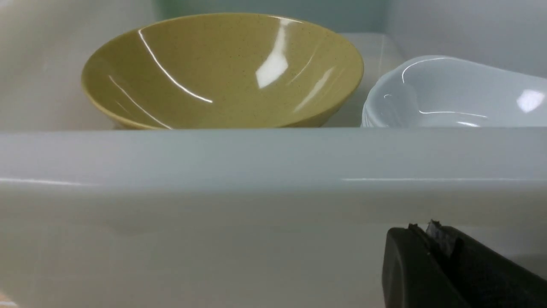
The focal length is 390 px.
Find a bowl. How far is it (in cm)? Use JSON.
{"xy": [222, 72], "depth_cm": 40.6}
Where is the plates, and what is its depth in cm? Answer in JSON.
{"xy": [453, 93], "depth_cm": 27.3}
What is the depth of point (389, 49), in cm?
55.5
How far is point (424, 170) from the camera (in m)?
0.121
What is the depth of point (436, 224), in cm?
11.7
